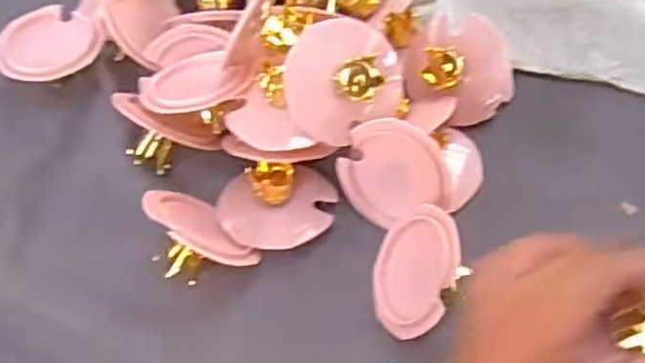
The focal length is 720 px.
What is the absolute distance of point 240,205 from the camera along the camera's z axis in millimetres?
470

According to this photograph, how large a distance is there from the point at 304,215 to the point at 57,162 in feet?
0.59

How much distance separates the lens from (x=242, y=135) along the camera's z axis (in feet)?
1.50

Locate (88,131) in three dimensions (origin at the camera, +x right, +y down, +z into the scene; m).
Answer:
(-0.165, -0.036, 0.523)

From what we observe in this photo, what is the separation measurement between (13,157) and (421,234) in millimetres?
291

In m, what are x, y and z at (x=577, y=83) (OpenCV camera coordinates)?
(0.191, -0.073, 0.527)

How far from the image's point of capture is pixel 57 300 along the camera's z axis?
466 millimetres

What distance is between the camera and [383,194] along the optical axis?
1.497 feet

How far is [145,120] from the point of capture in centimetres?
46.8

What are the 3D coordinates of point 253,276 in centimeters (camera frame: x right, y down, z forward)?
(-4.2, 5.9, 44.8)

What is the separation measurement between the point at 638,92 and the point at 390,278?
0.24 metres

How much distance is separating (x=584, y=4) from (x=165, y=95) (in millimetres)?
314

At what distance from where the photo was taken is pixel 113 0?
1.727 feet

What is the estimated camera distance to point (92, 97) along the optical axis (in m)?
0.54

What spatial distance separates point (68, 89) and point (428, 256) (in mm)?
304

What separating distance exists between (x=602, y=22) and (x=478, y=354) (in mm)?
335

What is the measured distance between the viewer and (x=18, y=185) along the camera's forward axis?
1.628 feet

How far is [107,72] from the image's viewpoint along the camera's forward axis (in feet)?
1.81

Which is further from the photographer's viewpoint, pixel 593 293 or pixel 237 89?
pixel 237 89

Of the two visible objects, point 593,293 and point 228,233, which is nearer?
point 593,293
